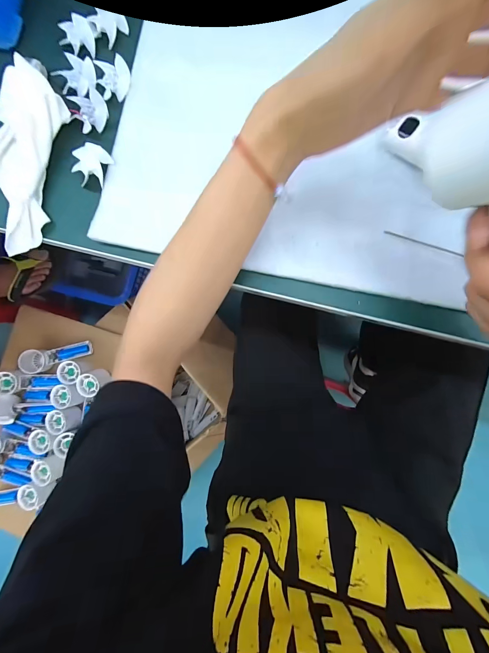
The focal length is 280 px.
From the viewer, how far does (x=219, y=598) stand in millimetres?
156

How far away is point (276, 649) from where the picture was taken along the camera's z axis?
155 millimetres

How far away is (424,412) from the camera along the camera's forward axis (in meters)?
0.400

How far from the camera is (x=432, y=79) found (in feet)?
0.562

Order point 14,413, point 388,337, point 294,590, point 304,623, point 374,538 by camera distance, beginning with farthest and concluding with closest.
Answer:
point 14,413 > point 388,337 > point 374,538 > point 294,590 > point 304,623

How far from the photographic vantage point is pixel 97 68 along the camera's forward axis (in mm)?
285

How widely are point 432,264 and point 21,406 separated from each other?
0.893 m

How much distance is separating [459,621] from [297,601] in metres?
0.105

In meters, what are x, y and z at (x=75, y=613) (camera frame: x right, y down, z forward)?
(-0.079, 0.134, 0.133)

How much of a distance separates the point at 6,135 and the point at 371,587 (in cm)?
51.1

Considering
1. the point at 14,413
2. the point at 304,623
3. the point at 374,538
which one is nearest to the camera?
the point at 304,623

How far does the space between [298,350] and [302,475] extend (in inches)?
7.73

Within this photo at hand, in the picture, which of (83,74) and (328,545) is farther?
(83,74)

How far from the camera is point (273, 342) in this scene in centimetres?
48.2

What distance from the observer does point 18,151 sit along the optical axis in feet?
0.905

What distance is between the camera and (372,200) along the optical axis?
24.9cm

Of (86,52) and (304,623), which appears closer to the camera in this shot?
(304,623)

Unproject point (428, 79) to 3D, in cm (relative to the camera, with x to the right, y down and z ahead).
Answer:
(11.0, -14.7, 17.0)

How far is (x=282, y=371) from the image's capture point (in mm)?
484

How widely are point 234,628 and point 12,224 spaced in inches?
15.01

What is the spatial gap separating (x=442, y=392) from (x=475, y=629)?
273 millimetres

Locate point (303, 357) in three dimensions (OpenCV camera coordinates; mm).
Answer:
(101, 52, 484)
